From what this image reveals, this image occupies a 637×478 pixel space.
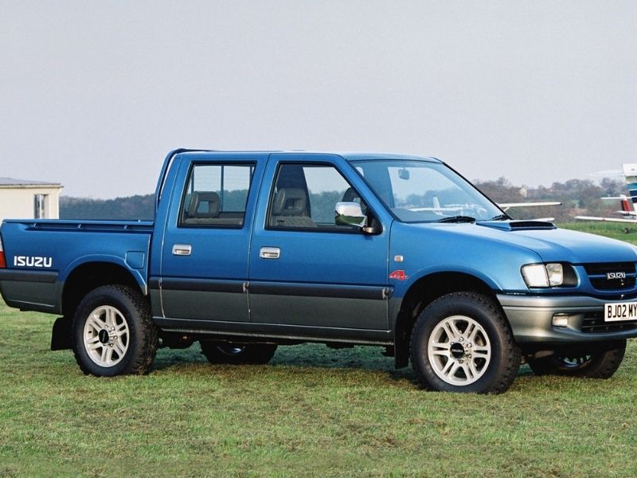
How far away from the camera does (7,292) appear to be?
438 inches

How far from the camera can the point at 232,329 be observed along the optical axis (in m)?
10.0

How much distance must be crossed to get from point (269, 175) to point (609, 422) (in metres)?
3.48

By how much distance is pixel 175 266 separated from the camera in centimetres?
1019

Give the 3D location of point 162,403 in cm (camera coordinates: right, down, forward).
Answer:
(-112, 118, 888)

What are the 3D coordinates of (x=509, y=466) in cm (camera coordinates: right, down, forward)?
(100, 120, 649)

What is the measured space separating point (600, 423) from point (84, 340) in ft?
15.6

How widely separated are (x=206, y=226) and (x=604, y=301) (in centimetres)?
327

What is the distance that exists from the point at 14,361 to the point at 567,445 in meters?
6.24

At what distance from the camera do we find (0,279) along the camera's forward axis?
1112cm

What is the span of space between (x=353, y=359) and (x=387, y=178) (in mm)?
2510

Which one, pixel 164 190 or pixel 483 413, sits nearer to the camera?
pixel 483 413

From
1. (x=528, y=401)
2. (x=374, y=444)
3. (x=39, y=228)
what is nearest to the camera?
(x=374, y=444)

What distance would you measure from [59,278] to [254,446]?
4220 millimetres

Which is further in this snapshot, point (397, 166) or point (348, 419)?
point (397, 166)

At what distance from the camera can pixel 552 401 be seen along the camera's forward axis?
29.0ft

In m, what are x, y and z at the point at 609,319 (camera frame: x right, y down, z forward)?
(2.14, 0.59, 9.05)

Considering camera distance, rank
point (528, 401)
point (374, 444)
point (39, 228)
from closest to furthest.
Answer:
point (374, 444)
point (528, 401)
point (39, 228)

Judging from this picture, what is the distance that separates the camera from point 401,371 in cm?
1073

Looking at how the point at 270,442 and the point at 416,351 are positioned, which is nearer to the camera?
the point at 270,442

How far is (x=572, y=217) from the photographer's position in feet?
189

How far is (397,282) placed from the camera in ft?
30.3

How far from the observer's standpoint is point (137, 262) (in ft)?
34.1
